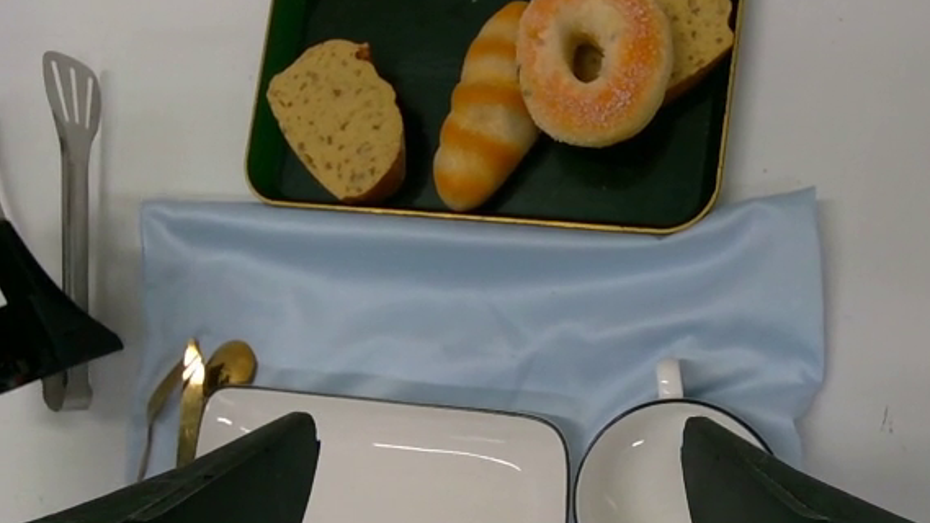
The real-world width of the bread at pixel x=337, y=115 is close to 3.0 in.
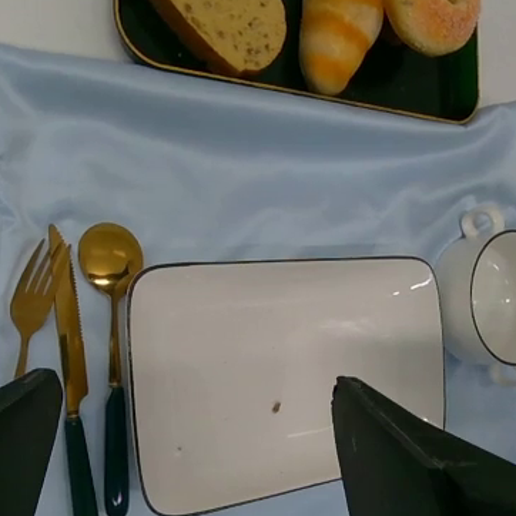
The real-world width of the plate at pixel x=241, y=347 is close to 6.1 in.
